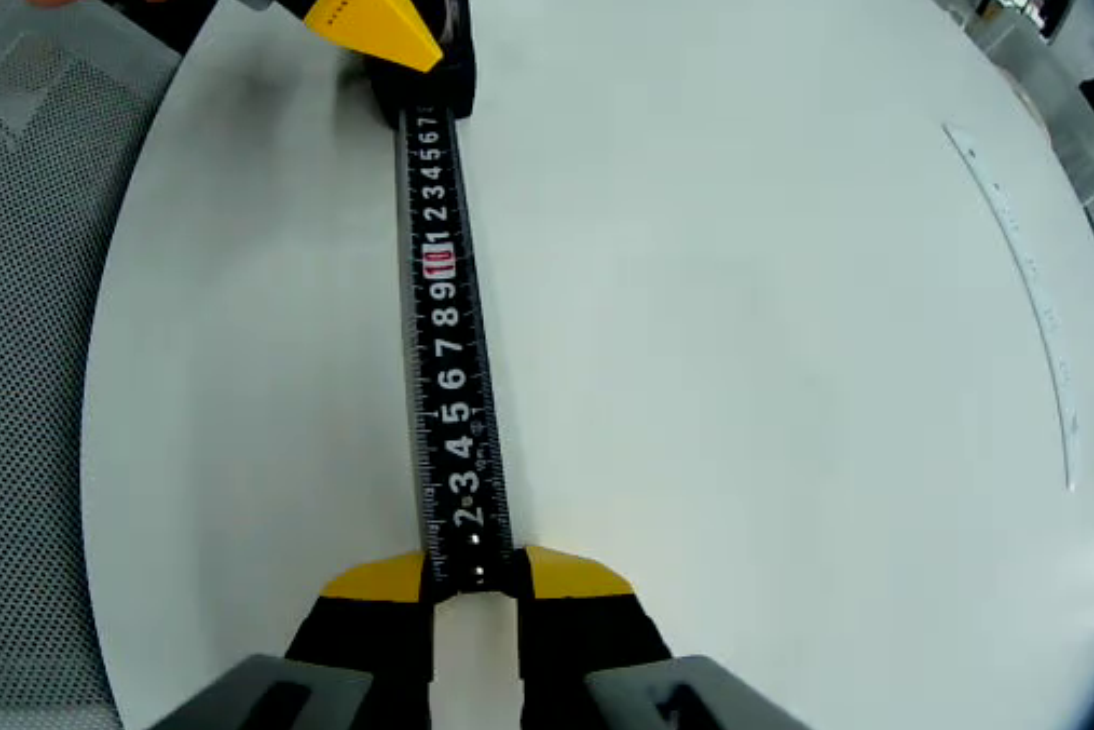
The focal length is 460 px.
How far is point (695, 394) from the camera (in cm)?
13.8
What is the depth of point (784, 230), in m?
0.158
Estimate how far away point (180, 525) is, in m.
0.131
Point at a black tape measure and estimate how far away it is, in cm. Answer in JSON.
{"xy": [458, 456], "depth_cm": 12.0}
